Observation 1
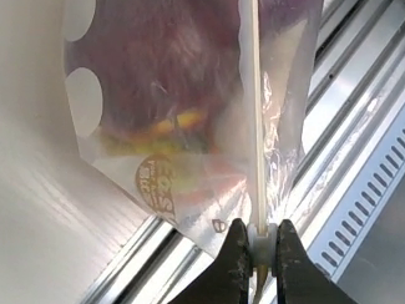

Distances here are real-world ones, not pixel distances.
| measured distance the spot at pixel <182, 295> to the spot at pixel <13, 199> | 26.6 centimetres |
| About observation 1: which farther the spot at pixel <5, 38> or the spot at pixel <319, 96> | the spot at pixel <319, 96> |
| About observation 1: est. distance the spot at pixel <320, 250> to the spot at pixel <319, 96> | 13.2 centimetres |
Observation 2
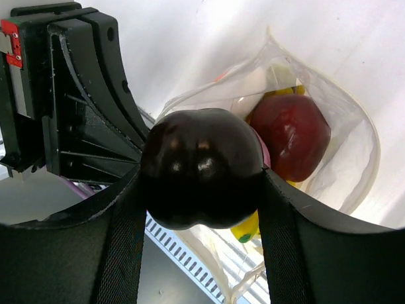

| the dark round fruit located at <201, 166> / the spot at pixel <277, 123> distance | 14.4 centimetres |
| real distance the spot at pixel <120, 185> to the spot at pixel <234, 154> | 5.3 centimetres |
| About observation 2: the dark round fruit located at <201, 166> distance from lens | 11.8 centimetres |
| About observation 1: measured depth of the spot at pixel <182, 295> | 8.9 centimetres |
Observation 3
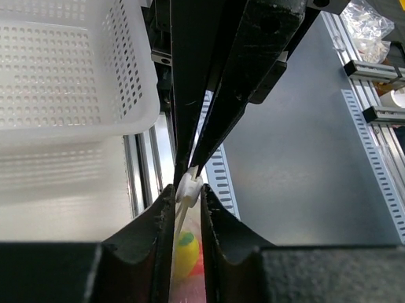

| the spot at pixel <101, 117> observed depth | 42.4 centimetres |
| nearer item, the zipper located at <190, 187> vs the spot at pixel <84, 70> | the zipper located at <190, 187> |
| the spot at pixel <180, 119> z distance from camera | 15.9 centimetres |
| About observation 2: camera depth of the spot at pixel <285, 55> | 36.3 centimetres |
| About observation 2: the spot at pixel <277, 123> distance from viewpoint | 23.9 centimetres |
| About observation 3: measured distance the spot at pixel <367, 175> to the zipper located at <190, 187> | 57.4 centimetres |
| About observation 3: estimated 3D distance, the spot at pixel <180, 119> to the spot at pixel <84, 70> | 34.2 centimetres |
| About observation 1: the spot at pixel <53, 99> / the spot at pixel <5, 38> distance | 4.9 centimetres |
